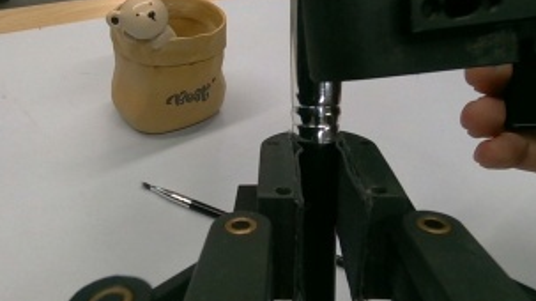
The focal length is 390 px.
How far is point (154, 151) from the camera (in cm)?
27.6
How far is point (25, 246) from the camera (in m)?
0.210
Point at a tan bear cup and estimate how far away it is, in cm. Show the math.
Location: (167, 80)
Edges: (115, 57), (222, 57)
Apparent span = 222 - 115 = 107 px
Physical span ≈ 7.1 cm
Depth = focal length × physical span / apparent span = 390 × 7.1 / 107 = 25.9 cm
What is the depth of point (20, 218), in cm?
22.2
